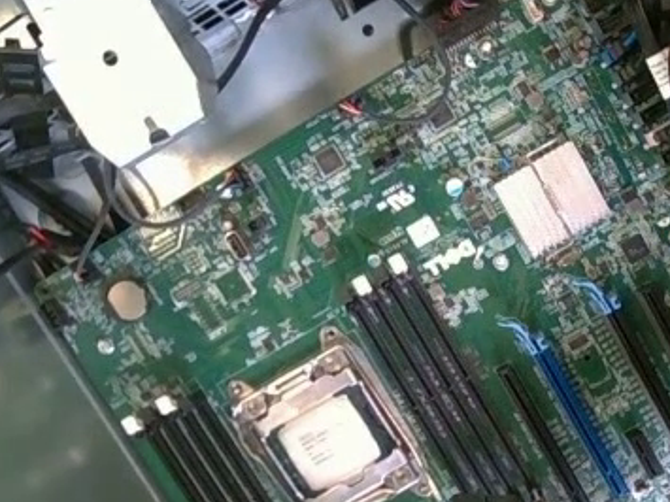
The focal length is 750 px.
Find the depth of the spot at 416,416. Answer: 0.372 m
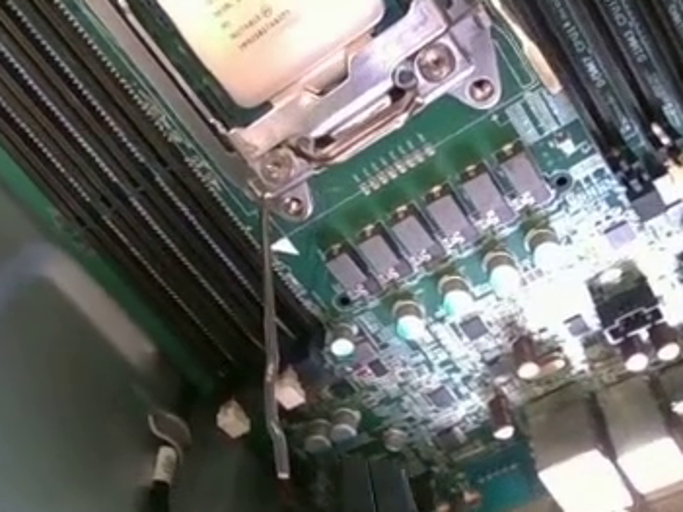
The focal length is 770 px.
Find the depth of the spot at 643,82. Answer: 0.178 m
